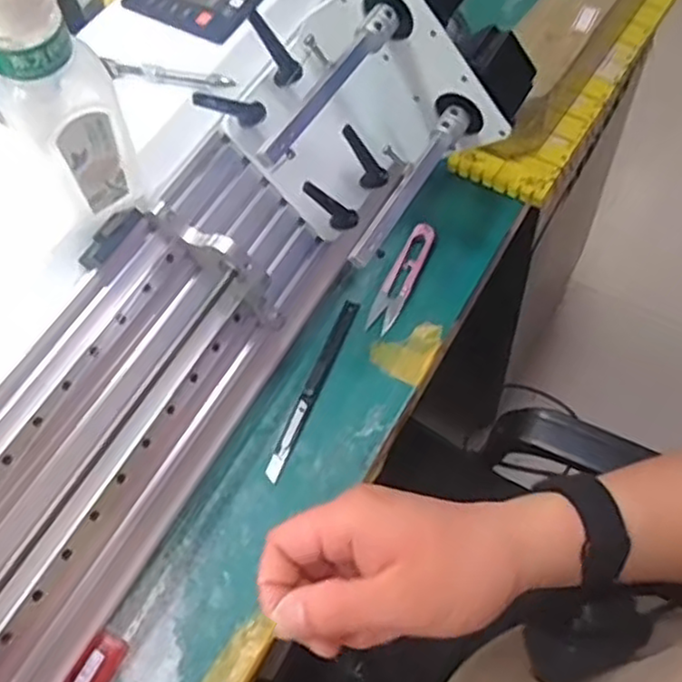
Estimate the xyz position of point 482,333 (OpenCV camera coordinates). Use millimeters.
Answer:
(245, -14, 1223)

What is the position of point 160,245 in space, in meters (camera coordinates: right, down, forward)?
(-0.115, -0.061, 0.450)

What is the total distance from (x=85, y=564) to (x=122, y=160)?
0.23 m

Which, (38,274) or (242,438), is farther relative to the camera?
(242,438)

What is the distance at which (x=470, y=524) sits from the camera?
1.151 feet

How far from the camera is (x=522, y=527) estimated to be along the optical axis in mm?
354

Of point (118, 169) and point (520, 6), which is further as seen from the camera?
point (520, 6)

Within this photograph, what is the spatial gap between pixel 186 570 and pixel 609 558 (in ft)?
0.86

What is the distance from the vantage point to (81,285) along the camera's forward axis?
17.19 inches

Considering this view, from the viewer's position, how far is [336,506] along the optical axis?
34.7cm

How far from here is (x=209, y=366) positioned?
46.4 cm

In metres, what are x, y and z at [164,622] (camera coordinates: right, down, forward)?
(-0.111, 0.177, 0.457)

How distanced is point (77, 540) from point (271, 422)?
0.482ft

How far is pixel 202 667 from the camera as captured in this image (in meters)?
0.44

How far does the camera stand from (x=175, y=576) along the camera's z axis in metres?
0.47

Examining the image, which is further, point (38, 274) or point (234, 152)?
point (234, 152)

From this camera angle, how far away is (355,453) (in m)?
0.49

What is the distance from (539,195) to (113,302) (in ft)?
1.11

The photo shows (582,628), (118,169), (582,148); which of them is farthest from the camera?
(582,148)

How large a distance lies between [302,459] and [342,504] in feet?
0.49

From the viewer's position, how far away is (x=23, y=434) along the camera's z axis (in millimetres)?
397

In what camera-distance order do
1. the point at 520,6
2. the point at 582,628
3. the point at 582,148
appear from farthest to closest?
1. the point at 520,6
2. the point at 582,148
3. the point at 582,628

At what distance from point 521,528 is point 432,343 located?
0.20 metres
